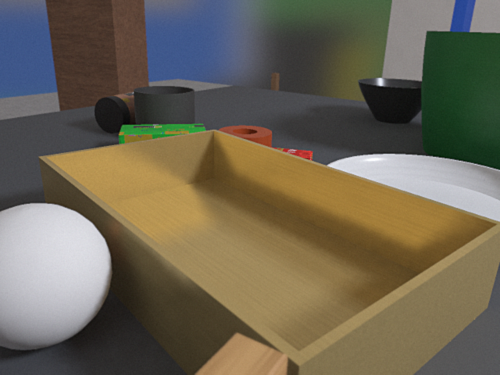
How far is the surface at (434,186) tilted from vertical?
90 degrees
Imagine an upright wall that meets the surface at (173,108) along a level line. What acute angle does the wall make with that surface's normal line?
90 degrees
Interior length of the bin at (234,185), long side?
254 mm
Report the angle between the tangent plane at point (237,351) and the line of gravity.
90 degrees
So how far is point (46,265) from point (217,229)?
153 mm
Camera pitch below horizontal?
21 degrees
